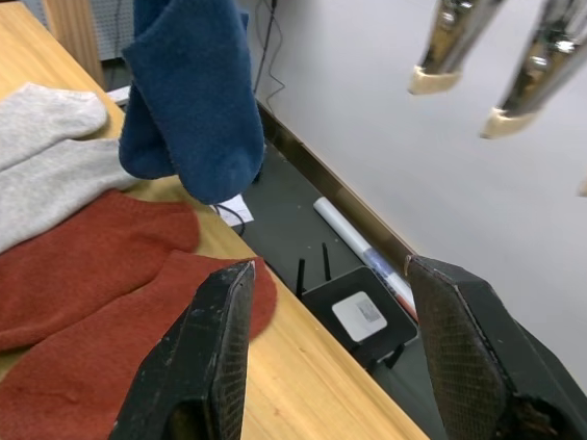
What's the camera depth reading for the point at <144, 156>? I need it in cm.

27.4 cm

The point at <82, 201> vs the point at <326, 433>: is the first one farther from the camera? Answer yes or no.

yes

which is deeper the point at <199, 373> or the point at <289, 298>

the point at <289, 298>

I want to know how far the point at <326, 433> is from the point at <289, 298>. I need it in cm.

9.2 cm

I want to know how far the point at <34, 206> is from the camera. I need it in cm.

29.9 cm

